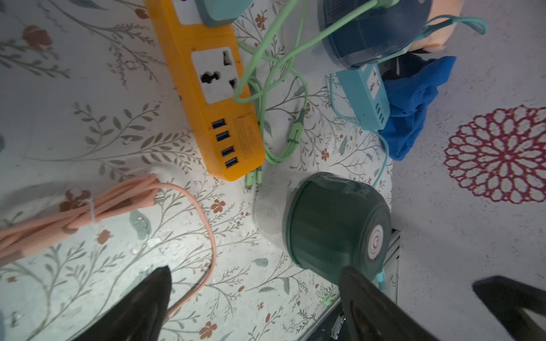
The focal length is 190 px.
Operator: Is the orange power strip near <200, 49> beyond where the jaws end up after a 7 centimetres advance along their pointing direction? Return a boolean.
Robot: True
Operator: Is the orange power strip near <200, 49> on the gripper's right or left side? Reply in plain English.
Robot: Confirmed: left.
Operator: in gripper frame, up/down to the orange power strip near <200, 49>, in centimetres? Reply in plain English.
Robot: Move 9.8 centimetres up.
